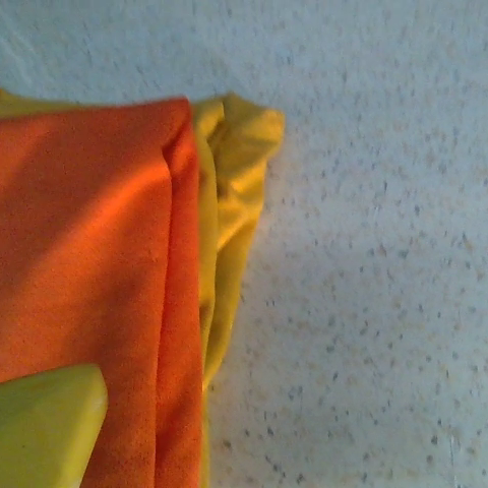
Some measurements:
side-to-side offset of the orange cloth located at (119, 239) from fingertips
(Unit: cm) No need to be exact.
Left: 7 centimetres

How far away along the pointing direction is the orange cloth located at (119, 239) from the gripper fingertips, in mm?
60 millimetres

